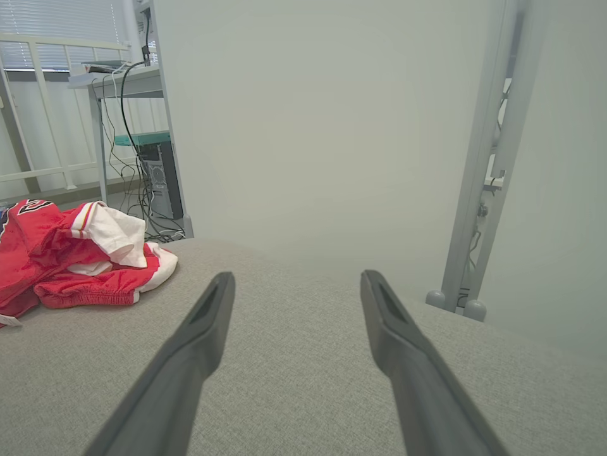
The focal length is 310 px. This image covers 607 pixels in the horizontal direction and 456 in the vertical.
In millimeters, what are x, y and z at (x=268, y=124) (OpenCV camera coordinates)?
(-94, -272, 845)

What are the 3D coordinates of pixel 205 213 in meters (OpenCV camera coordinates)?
(-0.360, -0.054, 1.141)

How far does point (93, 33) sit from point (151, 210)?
128.6cm

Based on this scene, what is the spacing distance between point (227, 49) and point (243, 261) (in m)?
0.63

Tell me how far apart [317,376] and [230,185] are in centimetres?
81.9

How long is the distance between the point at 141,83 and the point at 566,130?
1.25 m

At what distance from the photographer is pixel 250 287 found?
17.05 inches

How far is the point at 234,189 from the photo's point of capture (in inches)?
39.42

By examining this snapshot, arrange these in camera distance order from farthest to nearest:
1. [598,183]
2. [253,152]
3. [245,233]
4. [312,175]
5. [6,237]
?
[245,233], [253,152], [312,175], [598,183], [6,237]

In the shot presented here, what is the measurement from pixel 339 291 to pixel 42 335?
0.37m

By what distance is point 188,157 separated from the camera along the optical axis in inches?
43.71

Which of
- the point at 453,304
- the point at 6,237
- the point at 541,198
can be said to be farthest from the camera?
the point at 453,304

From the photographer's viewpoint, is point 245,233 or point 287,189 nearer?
point 287,189

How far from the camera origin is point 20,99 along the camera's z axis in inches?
71.84

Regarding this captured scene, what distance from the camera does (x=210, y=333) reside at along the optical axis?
0.08m

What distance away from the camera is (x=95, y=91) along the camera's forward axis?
1.41 m

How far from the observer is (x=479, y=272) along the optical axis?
629 millimetres

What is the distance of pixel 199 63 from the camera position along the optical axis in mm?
940

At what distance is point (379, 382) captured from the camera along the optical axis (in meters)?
0.27

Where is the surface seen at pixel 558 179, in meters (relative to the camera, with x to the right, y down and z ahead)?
(0.411, -0.078, 0.512)

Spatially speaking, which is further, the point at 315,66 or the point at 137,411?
the point at 315,66

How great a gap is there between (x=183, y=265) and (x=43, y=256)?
7.41 inches

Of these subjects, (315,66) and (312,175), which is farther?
(312,175)
